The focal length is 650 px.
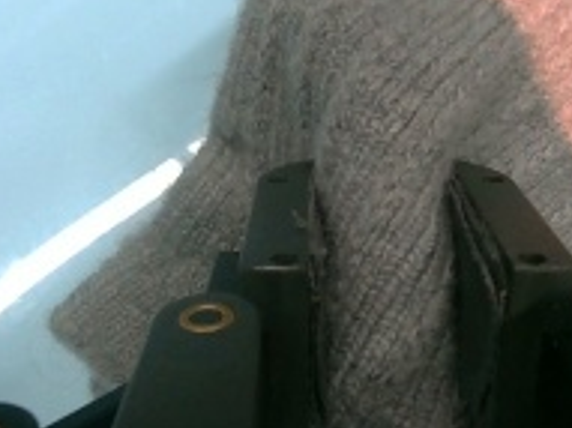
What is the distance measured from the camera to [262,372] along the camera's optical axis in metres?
0.07

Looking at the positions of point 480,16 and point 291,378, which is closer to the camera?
point 291,378

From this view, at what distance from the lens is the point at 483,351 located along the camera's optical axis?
82mm

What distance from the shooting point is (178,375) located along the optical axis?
0.07 m

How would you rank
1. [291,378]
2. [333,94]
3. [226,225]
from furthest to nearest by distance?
[226,225]
[333,94]
[291,378]

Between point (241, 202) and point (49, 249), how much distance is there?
0.06m

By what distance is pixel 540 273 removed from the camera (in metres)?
0.07

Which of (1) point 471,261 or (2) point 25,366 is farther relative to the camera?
(2) point 25,366

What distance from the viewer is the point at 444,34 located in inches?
4.06

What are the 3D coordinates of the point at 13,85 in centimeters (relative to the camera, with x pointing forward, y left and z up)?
(16.6, 6.7, 3.2)

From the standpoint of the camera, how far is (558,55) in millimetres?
113

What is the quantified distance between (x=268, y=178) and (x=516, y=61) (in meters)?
0.05

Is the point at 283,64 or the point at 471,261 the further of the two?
the point at 283,64

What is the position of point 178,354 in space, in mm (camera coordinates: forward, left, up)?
(70, 11, -15)

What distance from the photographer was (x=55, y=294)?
0.15 metres

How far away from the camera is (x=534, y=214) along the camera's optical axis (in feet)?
0.29

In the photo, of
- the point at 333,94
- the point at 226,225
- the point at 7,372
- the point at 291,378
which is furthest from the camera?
the point at 7,372

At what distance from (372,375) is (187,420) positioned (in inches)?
1.52

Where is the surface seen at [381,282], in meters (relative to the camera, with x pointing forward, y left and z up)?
(0.094, -0.014, -0.010)

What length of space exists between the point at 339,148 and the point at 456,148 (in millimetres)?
19

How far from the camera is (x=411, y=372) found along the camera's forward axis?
0.302 ft

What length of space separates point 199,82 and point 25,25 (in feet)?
0.15
